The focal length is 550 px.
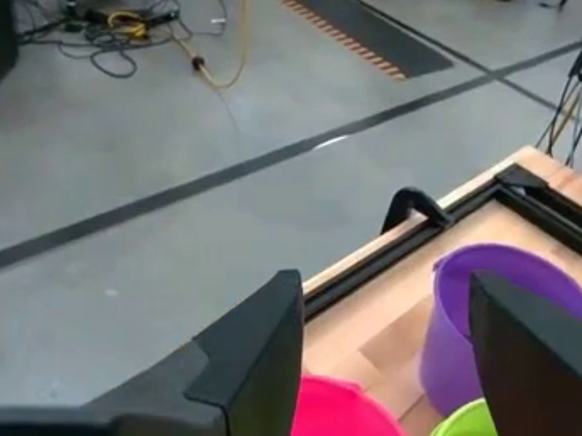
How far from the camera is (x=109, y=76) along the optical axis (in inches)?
100.06

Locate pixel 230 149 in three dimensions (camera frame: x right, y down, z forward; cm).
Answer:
(-23.8, -27.9, 224.5)

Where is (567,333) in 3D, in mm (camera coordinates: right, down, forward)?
(39, 16, 74)

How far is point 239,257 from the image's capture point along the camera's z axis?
5.869ft

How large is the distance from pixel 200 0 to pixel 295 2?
621 millimetres

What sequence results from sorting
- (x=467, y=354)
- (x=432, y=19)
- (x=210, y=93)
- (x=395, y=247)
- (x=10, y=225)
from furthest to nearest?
(x=432, y=19), (x=210, y=93), (x=10, y=225), (x=395, y=247), (x=467, y=354)

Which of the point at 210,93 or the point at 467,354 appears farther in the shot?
the point at 210,93

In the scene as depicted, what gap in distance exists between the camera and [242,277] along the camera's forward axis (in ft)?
5.663

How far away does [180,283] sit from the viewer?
5.519 ft

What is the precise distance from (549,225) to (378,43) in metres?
2.768

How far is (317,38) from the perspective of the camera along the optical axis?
3191 millimetres

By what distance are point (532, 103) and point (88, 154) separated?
2.253 m

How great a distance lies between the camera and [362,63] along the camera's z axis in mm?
3020

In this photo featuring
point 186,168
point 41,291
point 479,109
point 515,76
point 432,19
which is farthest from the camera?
point 432,19

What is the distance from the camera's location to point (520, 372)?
0.267 ft

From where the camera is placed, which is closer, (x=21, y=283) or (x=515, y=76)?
(x=21, y=283)

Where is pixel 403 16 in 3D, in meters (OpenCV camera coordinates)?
(0.773, -1.387, 3.655)

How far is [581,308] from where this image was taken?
1.535 feet

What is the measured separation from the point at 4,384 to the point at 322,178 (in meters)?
1.258

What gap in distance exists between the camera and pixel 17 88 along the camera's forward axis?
2376mm

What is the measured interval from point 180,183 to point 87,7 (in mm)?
1530

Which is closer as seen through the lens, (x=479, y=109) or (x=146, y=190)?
(x=146, y=190)

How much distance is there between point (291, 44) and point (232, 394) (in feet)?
10.369
